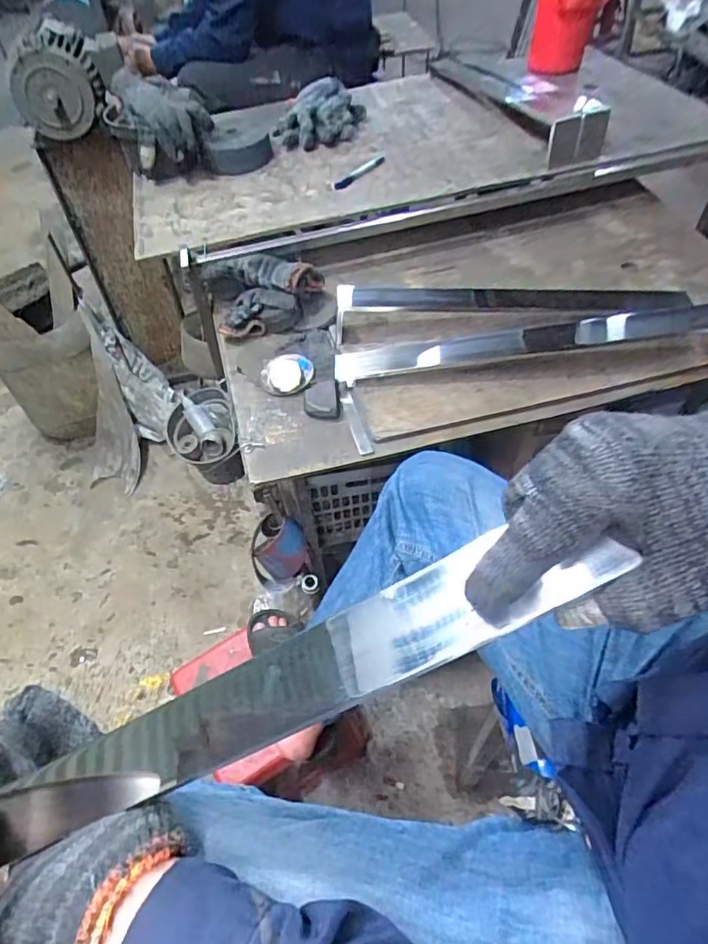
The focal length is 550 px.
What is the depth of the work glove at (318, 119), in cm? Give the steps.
Endpoints: (343, 84), (286, 149)
Real size ≈ 17.5 cm
Apparent size = sqrt((343 - 286)^2 + (149 - 84)^2) = 86 px
Distance = focal length * real size / apparent size = 550 * 17.5 / 86 = 111.9 cm
